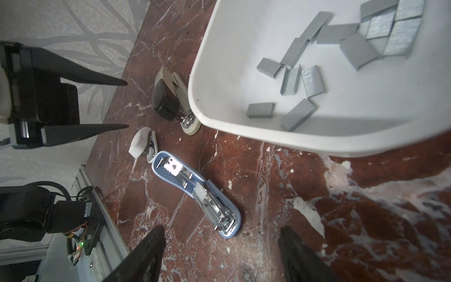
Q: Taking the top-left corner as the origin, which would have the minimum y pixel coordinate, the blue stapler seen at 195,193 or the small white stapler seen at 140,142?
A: the small white stapler
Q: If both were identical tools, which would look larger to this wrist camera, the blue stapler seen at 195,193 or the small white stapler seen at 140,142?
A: the blue stapler
